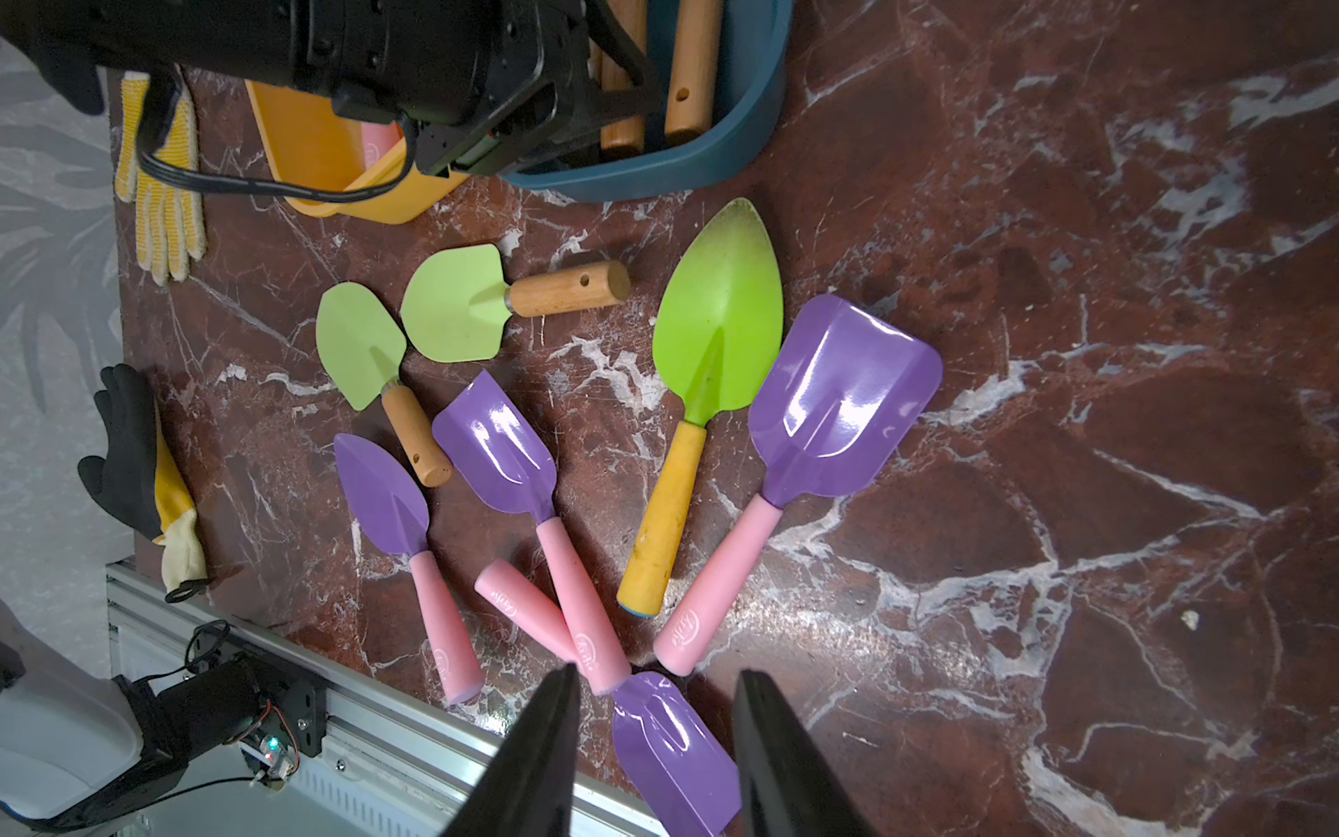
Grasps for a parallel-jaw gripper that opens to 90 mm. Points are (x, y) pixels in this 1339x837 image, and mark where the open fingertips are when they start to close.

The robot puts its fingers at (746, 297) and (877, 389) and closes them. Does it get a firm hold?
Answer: No

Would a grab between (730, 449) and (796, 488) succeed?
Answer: No

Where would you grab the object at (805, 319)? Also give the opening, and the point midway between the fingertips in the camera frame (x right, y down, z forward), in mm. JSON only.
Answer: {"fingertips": [[741, 476], [806, 521]], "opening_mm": 40, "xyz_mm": [65, 39, 257]}

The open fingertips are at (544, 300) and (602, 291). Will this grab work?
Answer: No

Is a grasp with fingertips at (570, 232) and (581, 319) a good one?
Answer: No

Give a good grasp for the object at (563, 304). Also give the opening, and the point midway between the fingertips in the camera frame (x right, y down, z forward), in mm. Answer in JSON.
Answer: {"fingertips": [[570, 258], [573, 333]], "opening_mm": 42, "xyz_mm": [-51, -73, 293]}

